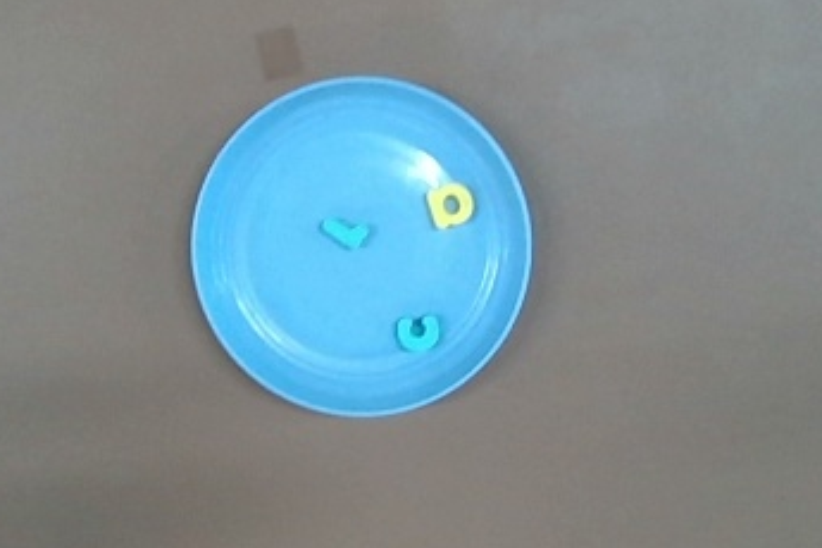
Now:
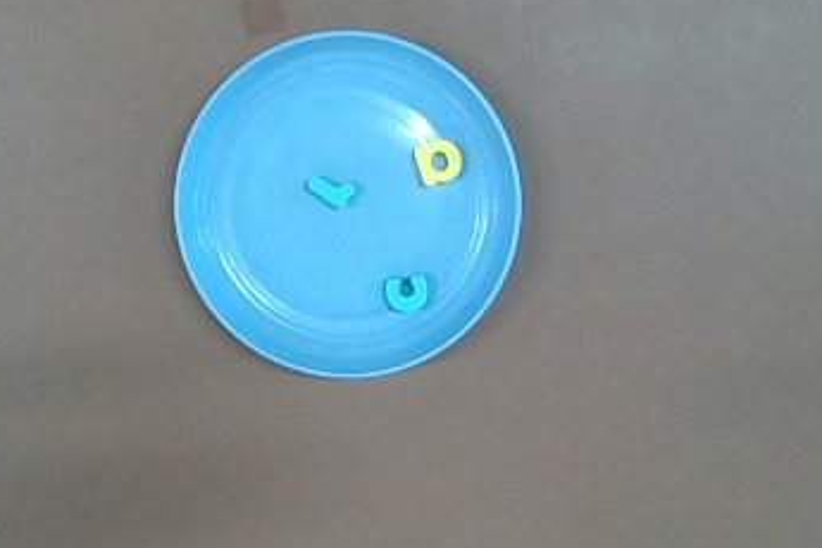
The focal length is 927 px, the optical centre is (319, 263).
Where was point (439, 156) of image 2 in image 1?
[451, 199]
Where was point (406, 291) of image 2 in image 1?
[417, 331]
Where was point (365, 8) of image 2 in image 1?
[380, 54]
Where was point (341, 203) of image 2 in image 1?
[355, 244]
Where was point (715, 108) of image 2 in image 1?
[721, 155]
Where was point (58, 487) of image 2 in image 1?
[71, 521]
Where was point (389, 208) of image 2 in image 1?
[402, 250]
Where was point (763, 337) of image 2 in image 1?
[768, 379]
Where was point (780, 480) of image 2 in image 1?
[784, 521]
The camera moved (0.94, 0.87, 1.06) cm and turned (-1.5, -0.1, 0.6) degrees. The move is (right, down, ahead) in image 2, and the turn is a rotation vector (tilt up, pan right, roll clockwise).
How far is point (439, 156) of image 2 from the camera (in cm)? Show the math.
In image 1: (451, 199)
Lens distortion: small
Corrected for the turn = (451, 199) rotated by (1.5, 0.1, -0.6) degrees = (452, 173)
Disparity in y = 173 - 156 = 17 px
Pixels from centre = 173 - 263 = -90 px
Depth = (focal length * move down - pixels from centre * move ahead) / disparity = (927 * 0.87 - (-90) * 1.06) / 17 = (806.49 - (-95.4)) / 17 = 901.89 / 17 = 53.1 cm
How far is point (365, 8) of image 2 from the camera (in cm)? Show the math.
In image 1: (380, 54)
Lens distortion: small
Corrected for the turn = (380, 54) rotated by (1.5, 0.1, -0.6) degrees = (380, 28)
Disparity in y = 28 - 8 = 20 px
Pixels from centre = 28 - 263 = -235 px
Depth = (focal length * move down - pixels from centre * move ahead) / disparity = (927 * 0.87 - (-235) * 1.06) / 20 = (806.49 - (-249.1)) / 20 = 1055.59 / 20 = 52.8 cm
